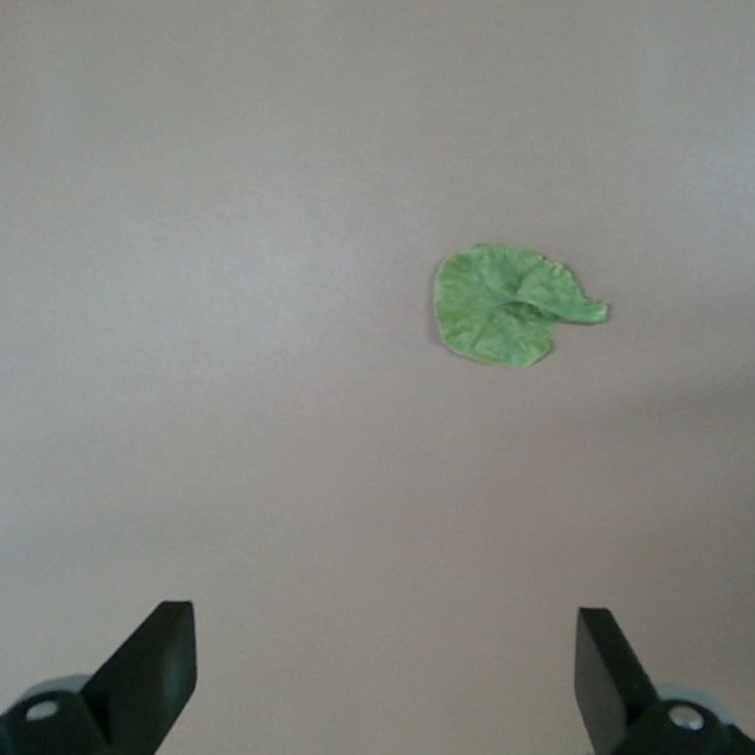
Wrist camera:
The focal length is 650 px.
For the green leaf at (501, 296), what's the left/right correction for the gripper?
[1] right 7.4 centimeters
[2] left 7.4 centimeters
1
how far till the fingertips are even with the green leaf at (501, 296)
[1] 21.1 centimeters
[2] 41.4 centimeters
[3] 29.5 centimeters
2
